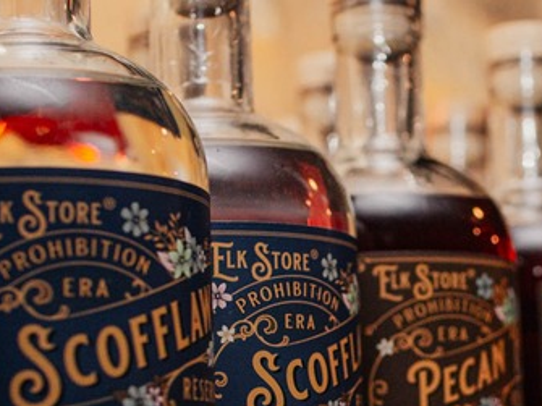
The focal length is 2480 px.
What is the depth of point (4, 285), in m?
0.660
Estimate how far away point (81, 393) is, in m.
0.662
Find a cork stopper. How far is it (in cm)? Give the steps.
Pixel: (526, 62)
Opposite edges: (521, 105), (529, 21)
Span in the image = sqrt((529 - 521)**2 + (105 - 21)**2) = 84 px
Actual span ~ 3.3 cm
Distance from the camera = focal length * actual span / span in the image = 2480 * 3.3 / 84 = 97.4 cm
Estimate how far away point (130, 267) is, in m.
0.673
